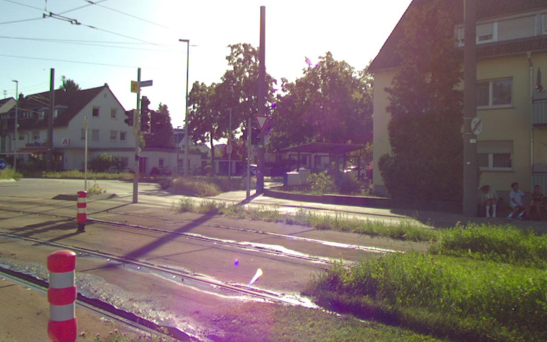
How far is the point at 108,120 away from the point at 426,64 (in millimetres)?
47217

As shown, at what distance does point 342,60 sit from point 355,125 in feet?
30.8

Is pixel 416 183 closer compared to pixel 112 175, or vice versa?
pixel 416 183

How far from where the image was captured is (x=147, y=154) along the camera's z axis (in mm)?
56146

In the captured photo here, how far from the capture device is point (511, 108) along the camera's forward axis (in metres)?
20.3

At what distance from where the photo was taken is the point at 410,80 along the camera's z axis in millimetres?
18407

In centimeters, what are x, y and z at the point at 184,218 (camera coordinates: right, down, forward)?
(-227, 117, 1170)

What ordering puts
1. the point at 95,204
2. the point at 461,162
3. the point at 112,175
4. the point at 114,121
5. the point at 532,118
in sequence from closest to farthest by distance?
1. the point at 95,204
2. the point at 461,162
3. the point at 532,118
4. the point at 112,175
5. the point at 114,121

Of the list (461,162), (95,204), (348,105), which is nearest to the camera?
(95,204)

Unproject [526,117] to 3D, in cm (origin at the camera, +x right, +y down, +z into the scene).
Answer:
(1083, -225, 1996)

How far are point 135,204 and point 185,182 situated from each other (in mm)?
8361

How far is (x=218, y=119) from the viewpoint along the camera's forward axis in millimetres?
45043

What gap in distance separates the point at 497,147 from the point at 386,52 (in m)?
7.52

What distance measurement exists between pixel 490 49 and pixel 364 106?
3322 centimetres

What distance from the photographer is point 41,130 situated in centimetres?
5733

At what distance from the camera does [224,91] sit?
44557 mm

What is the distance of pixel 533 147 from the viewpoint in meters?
19.8

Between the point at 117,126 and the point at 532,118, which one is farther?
the point at 117,126

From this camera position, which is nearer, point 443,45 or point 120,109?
point 443,45

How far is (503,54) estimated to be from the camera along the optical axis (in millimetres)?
19807

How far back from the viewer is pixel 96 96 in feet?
182

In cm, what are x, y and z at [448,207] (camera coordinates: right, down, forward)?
(605, 120, 1624)

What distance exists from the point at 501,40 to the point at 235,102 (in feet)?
92.3
